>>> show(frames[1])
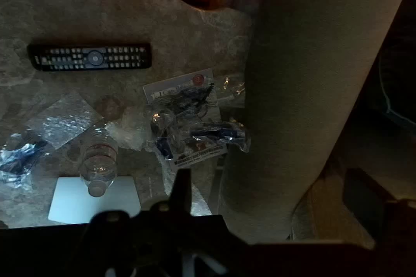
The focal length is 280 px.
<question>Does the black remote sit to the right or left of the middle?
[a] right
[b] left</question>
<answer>b</answer>
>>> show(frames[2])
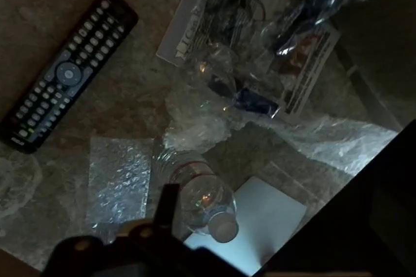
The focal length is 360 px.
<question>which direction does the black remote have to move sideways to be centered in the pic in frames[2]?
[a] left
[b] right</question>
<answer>b</answer>
